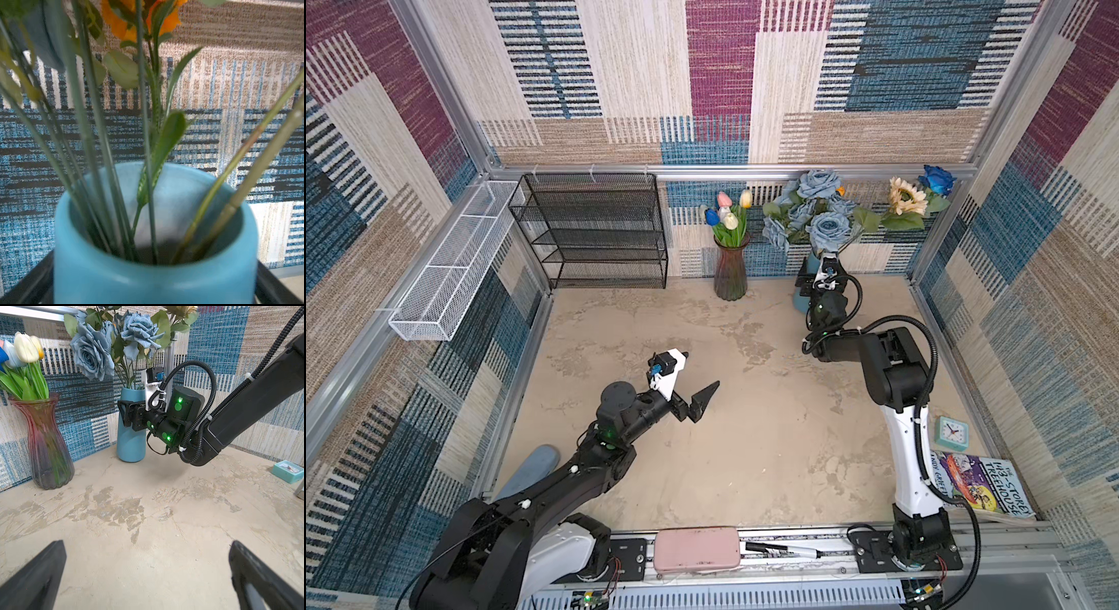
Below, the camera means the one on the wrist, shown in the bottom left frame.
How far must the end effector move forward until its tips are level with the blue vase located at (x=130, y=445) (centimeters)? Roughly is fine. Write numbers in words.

forty-three centimetres

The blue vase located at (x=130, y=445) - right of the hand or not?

no

